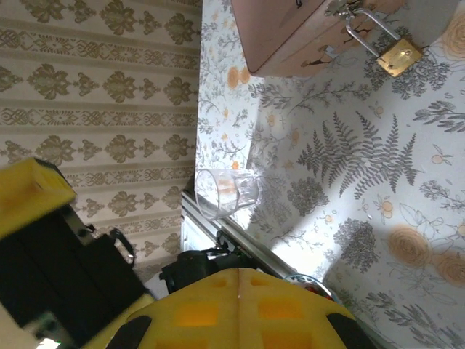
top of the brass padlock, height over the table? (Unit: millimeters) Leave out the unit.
24
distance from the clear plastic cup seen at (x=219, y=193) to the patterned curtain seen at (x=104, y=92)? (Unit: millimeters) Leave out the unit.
388
